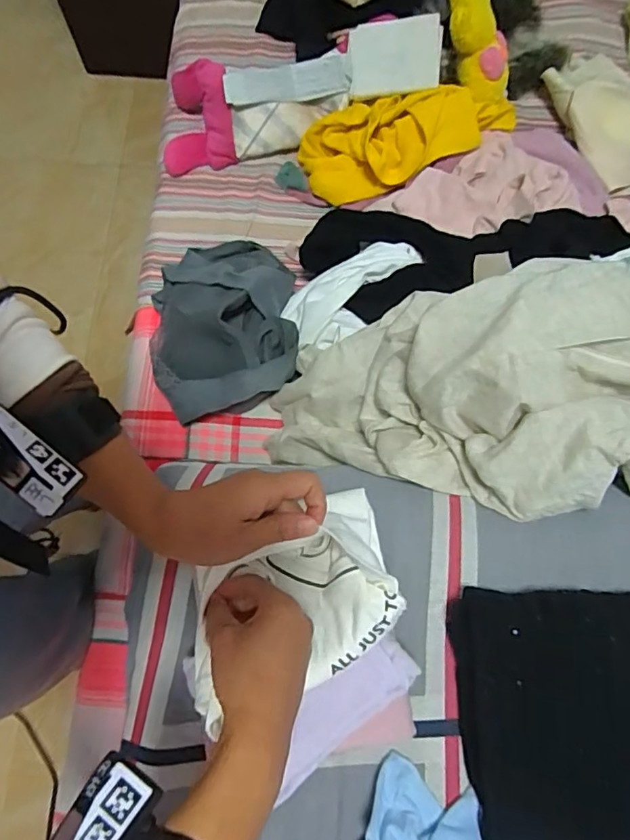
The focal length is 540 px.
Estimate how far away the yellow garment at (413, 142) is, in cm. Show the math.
Endpoints: (309, 187), (507, 100)
Physical span ≈ 35.0 cm
Apparent span = √((507 - 309)² + (187 - 100)²) = 216 px
Distance = focal length × physical span / apparent span = 540 × 35.0 / 216 = 87.5 cm
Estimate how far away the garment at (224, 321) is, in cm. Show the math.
Endpoints: (225, 242), (225, 412)
Physical span ≈ 24.1 cm
Apparent span = 412 - 242 = 170 px
Distance = focal length × physical span / apparent span = 540 × 24.1 / 170 = 76.6 cm
